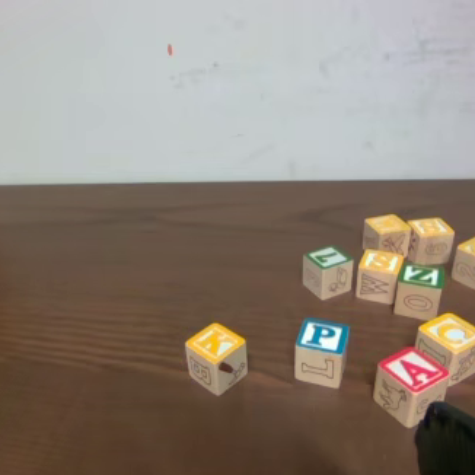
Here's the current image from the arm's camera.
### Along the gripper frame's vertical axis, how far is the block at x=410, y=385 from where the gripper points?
Down: 10.7 cm

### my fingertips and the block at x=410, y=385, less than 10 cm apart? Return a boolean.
False

